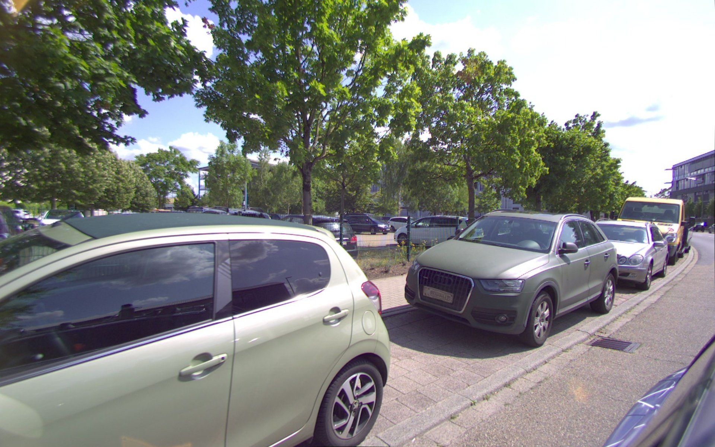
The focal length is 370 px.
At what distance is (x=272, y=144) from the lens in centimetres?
877

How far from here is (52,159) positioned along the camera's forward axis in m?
19.4

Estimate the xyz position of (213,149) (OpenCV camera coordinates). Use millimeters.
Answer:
(-7801, -3741, 20786)

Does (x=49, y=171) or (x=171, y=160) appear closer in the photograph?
(x=49, y=171)

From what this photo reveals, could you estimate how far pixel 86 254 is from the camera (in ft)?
4.96

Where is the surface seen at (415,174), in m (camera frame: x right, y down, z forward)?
(2.78, -1.91, 16.47)

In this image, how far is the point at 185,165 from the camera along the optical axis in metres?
72.8

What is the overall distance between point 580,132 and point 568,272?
853 inches

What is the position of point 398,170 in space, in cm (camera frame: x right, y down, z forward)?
(474, -491, 3863)

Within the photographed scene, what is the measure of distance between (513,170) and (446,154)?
2.65 meters

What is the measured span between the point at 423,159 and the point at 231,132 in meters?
11.1

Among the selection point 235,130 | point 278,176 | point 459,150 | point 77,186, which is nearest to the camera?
point 235,130

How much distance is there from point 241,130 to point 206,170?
44.3ft

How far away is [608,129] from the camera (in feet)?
81.3

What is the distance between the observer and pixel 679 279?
389 inches

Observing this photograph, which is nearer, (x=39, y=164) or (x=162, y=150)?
(x=39, y=164)

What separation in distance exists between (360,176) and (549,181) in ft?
41.5

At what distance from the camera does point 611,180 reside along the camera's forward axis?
25.8 m

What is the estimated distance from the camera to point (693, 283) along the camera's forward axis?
905 cm

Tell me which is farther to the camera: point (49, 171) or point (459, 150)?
point (49, 171)

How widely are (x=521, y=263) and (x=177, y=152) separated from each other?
78.6 m

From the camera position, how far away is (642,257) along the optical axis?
805 cm

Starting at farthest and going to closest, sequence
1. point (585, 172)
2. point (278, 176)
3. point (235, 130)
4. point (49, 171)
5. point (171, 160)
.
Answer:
point (171, 160), point (278, 176), point (585, 172), point (49, 171), point (235, 130)
